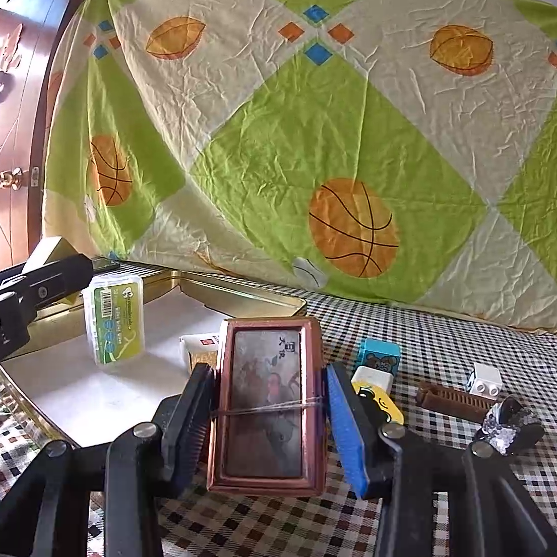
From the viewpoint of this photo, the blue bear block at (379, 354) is 284mm away.
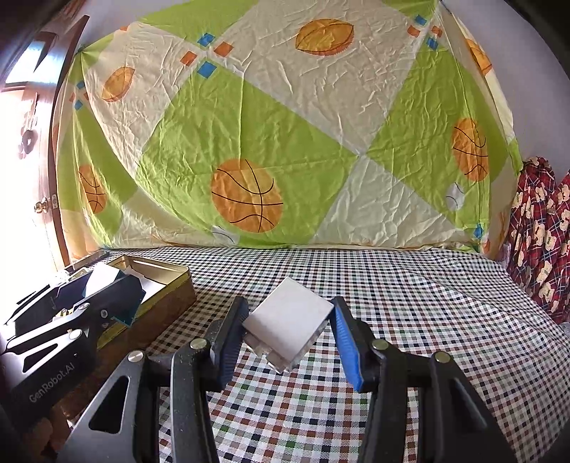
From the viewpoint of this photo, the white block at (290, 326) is 100mm away.
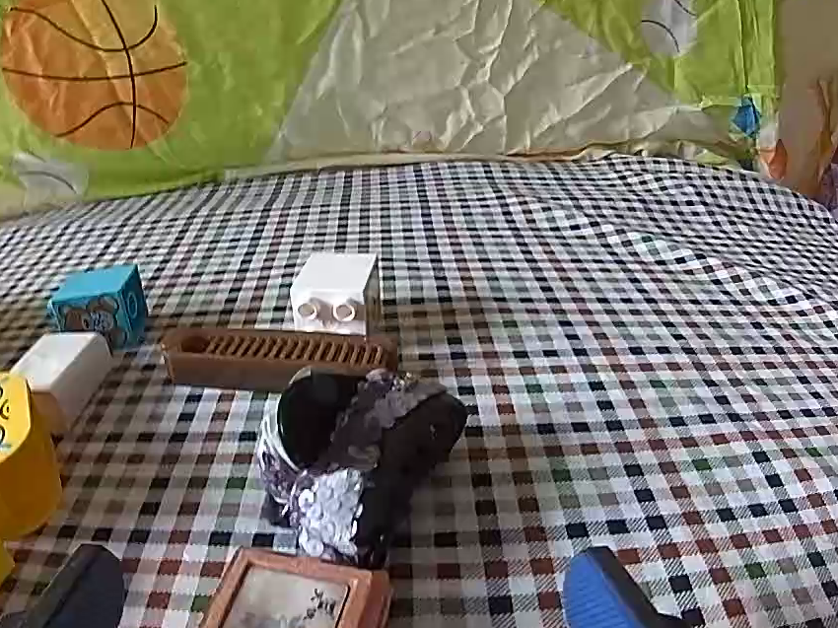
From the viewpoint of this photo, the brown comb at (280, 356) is 237mm away.
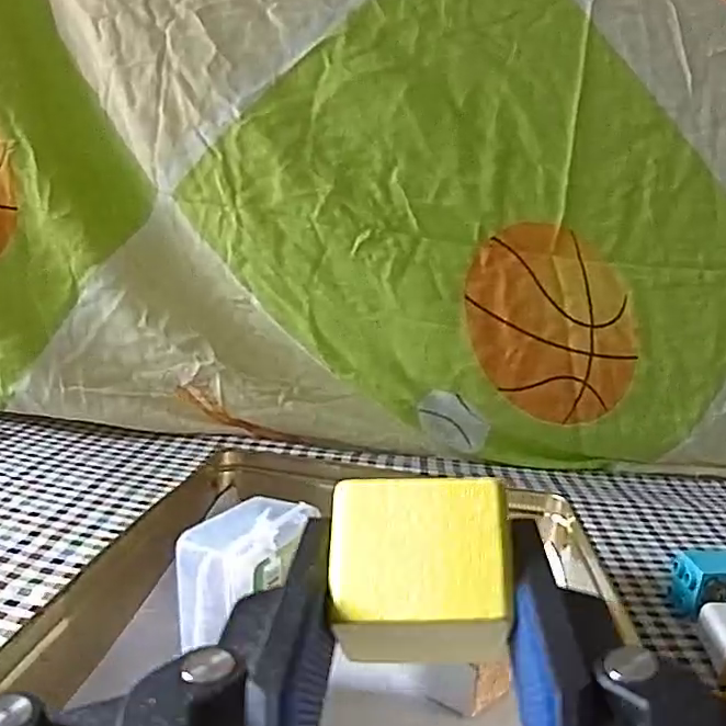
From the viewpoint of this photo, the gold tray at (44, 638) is 178mm away.
